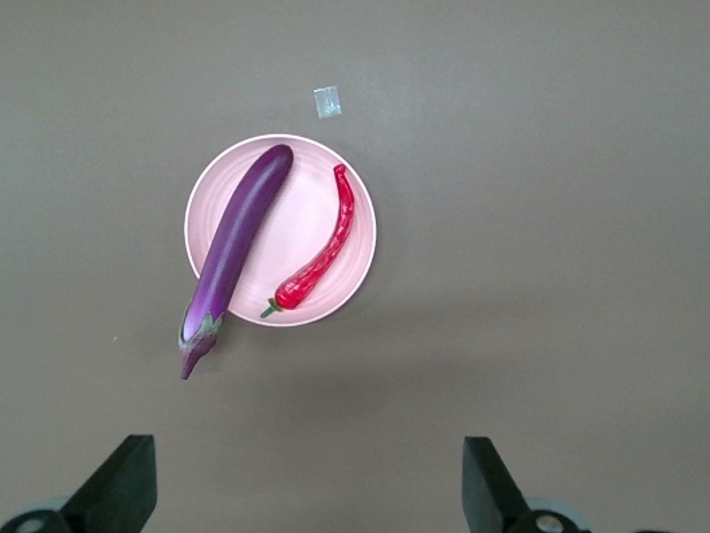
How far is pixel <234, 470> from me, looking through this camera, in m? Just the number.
0.592
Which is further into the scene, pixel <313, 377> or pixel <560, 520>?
pixel <313, 377>
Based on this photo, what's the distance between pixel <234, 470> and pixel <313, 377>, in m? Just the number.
0.143
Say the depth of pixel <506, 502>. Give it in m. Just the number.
0.117
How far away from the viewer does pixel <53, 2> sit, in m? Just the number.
0.528
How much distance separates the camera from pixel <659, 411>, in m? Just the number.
0.573
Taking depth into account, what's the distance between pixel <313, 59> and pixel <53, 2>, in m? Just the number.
0.282
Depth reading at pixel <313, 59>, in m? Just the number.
0.532
